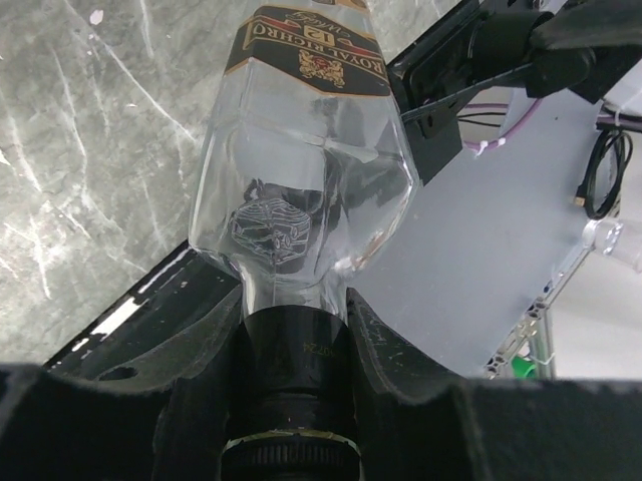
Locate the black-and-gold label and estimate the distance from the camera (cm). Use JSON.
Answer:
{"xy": [311, 45], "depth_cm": 15.3}

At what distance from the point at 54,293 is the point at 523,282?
2.059 feet

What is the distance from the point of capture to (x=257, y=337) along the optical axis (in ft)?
0.349

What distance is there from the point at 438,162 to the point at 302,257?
35.0cm

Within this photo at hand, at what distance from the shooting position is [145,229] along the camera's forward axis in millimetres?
278

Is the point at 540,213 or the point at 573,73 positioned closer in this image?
the point at 573,73

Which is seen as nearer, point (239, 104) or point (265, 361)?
point (265, 361)

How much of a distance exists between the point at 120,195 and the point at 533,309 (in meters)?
0.677

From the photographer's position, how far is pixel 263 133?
0.396ft

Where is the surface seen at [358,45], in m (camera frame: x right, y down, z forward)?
(0.015, -0.075, 0.167)

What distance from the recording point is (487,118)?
467 mm

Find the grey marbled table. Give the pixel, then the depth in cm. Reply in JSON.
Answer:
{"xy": [25, 150], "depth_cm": 22.5}

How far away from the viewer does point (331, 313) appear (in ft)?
0.375

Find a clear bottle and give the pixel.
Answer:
(306, 191)

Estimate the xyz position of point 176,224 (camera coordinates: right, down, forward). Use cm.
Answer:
(-9.7, -1.0, 29.0)

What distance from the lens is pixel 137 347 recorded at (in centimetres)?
29.9

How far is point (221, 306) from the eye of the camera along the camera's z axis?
11.9 centimetres

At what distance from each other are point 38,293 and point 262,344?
210 millimetres

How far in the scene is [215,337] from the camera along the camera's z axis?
0.095m

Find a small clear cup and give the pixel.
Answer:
(632, 242)

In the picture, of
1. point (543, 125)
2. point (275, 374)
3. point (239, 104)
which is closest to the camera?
point (275, 374)
